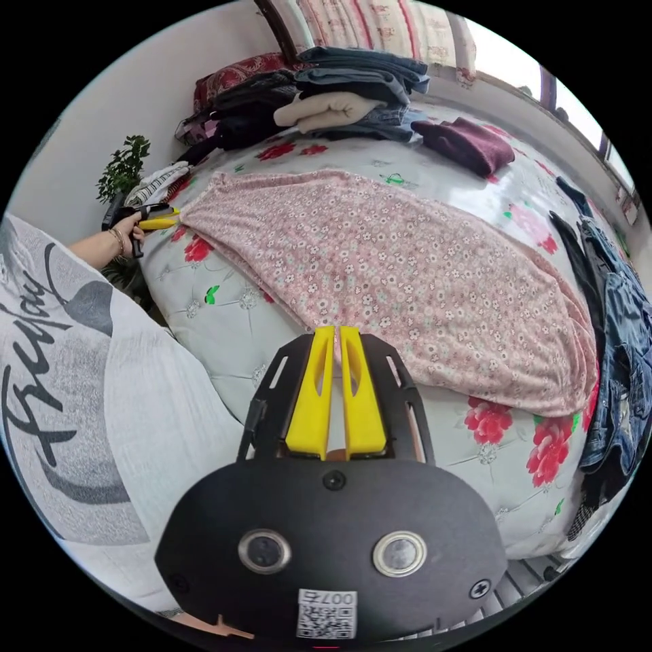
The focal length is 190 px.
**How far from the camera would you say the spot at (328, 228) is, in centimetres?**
27.5 centimetres

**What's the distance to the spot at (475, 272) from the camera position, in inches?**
8.3 inches

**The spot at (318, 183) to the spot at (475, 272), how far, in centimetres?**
32.5 centimetres

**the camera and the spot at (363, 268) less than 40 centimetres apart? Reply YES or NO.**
YES

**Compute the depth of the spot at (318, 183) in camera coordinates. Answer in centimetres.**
31.3 centimetres

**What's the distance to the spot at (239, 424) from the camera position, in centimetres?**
22.0 centimetres

